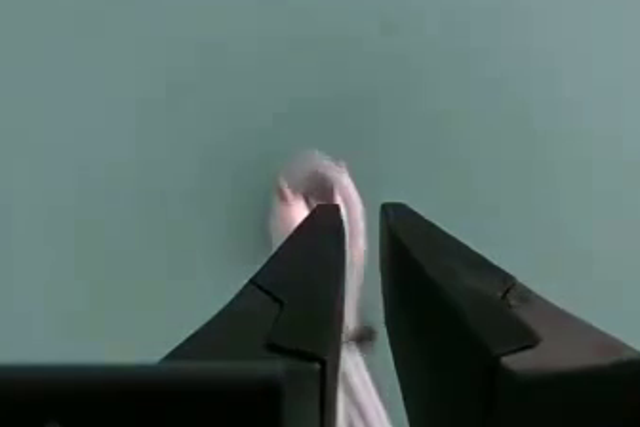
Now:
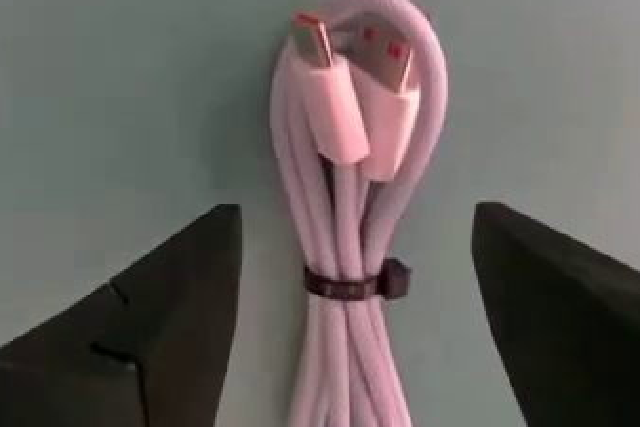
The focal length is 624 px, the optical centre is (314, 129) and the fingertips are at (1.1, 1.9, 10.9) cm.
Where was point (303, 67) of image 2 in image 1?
[282, 205]
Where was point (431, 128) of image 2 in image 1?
[357, 228]
